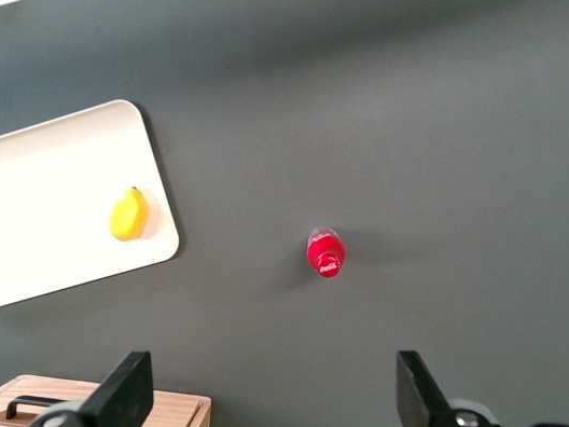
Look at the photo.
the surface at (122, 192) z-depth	69 cm
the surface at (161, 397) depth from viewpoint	70 cm
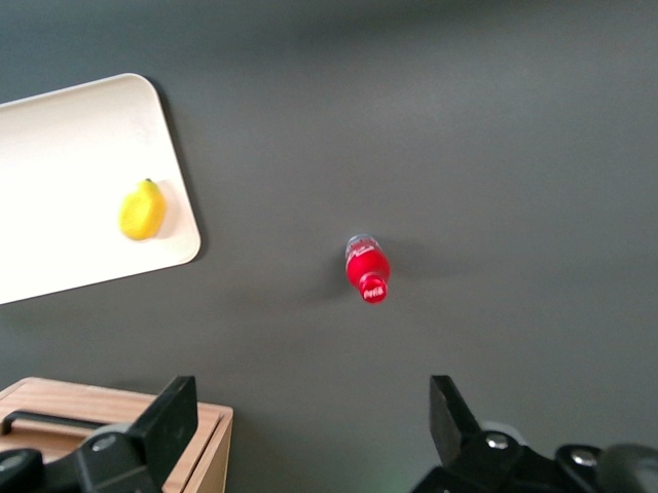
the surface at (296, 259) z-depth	58 cm
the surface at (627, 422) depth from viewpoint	63 cm
